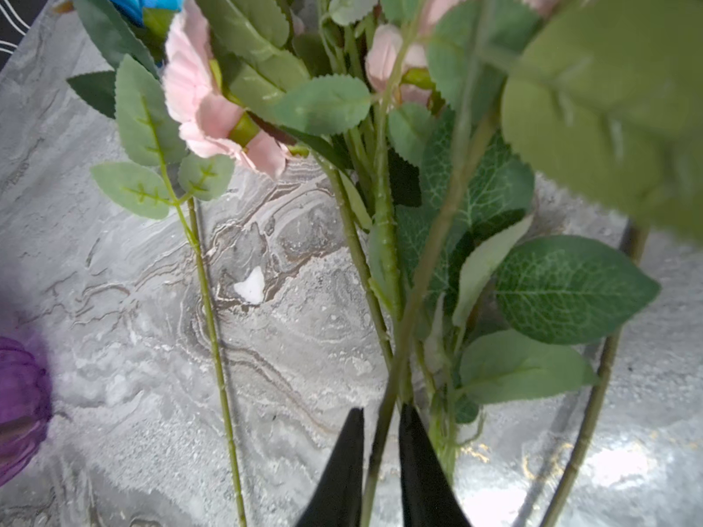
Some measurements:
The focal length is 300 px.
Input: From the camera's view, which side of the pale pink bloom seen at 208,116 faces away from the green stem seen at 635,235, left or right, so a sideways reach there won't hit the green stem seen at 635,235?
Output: left
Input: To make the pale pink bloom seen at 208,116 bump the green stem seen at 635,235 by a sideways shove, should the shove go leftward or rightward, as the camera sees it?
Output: rightward
